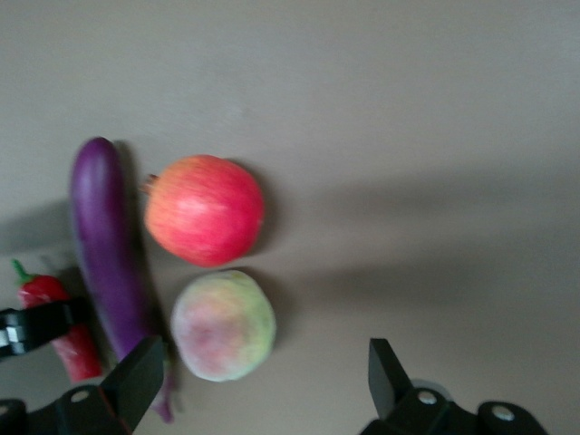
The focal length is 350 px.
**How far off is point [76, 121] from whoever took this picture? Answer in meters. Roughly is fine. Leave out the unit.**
0.29

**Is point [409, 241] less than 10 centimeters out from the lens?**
No

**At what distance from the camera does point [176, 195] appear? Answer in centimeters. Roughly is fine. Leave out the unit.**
21

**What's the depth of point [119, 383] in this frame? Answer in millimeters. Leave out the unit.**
114

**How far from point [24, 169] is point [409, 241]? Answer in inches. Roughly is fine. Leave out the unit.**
13

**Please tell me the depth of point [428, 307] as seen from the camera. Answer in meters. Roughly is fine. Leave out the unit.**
0.28

